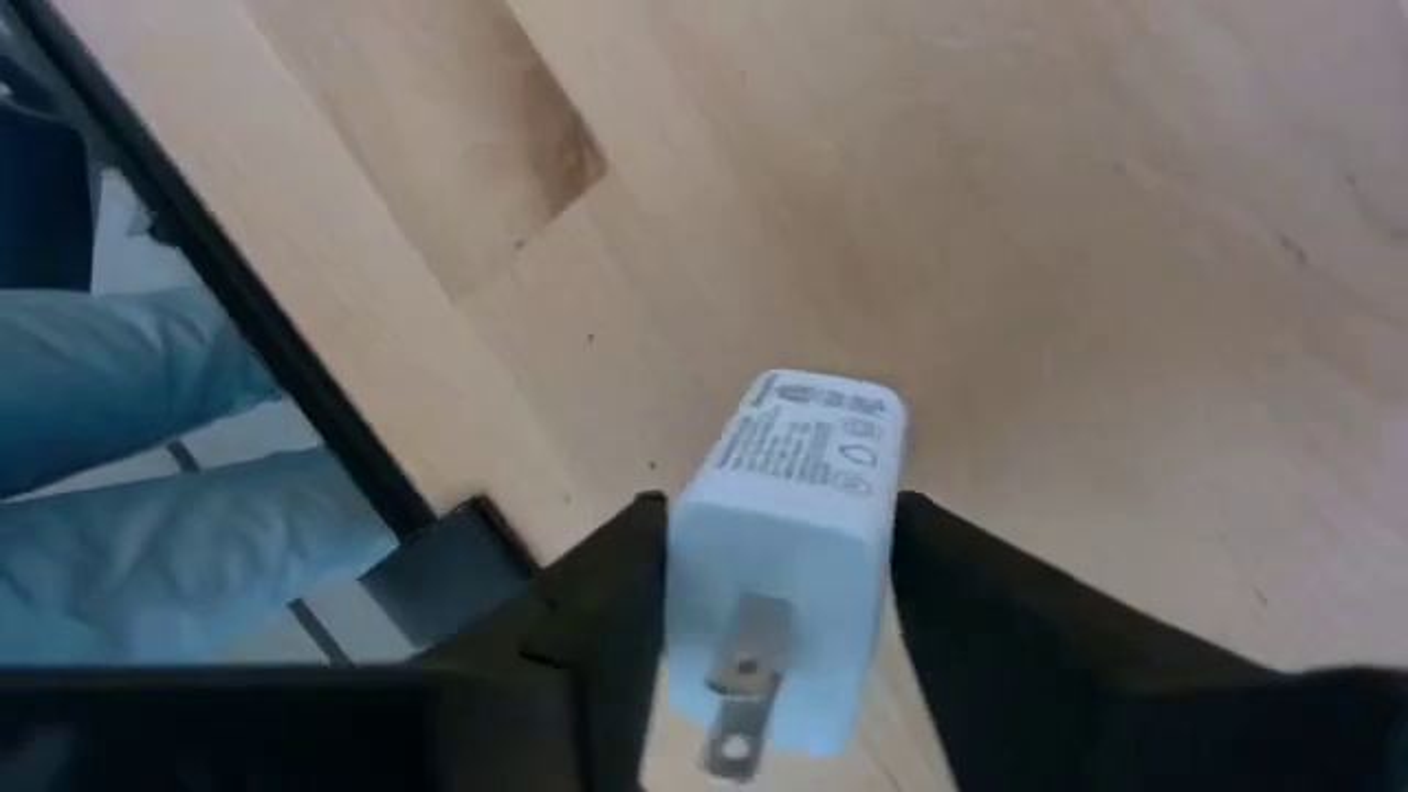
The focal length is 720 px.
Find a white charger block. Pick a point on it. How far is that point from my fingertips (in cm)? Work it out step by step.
Where the fingertips would meet: pixel (776, 523), depth ≈ 10.9 cm
White charger block: pixel (784, 507), depth ≈ 8.2 cm
Forward = object depth - fingertip depth = 8.2 - 10.9 = -2.7 cm
Right of the fingertips ≈ -0.2 cm
Down from the fingertips ≈ -0.6 cm
Total distance = sqrt(forward^2 + right^2 + down^2) = sqrt((-2.7)^2 + (-0.2)^2 + (-0.6)^2) = 2.8 cm
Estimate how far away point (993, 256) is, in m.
0.106
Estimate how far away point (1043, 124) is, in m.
0.097
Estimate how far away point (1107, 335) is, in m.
0.104
